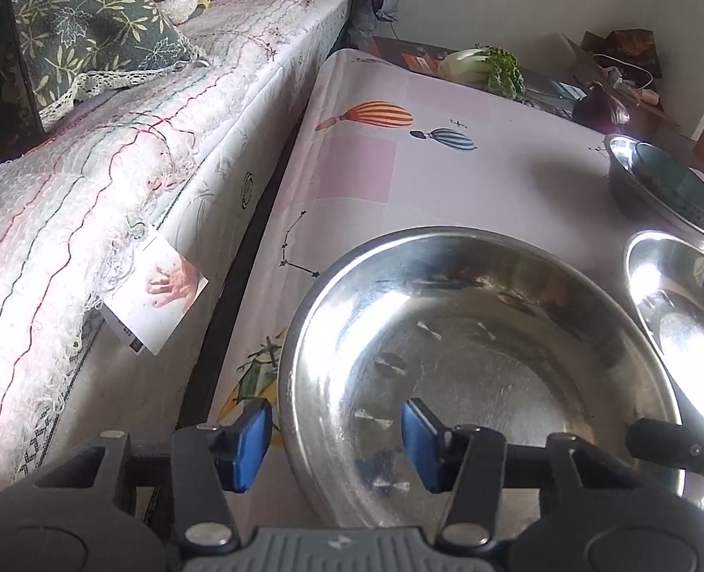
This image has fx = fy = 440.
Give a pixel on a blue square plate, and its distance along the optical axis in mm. Blue square plate not found.
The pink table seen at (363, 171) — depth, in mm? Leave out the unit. 307
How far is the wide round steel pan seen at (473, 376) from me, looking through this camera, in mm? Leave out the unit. 188
